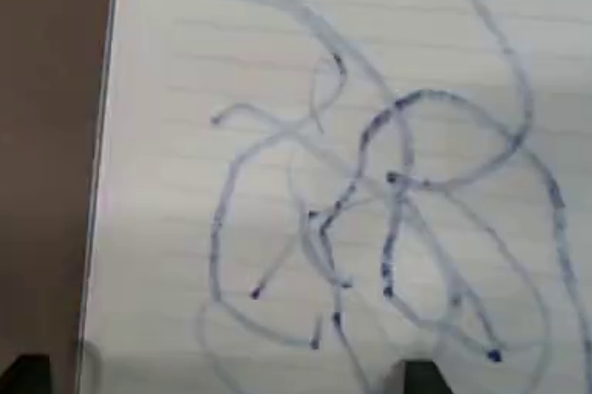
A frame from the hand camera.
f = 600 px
In a straight line, how far is the notebook from the fingertips (m)? -> Around 0.087 meters
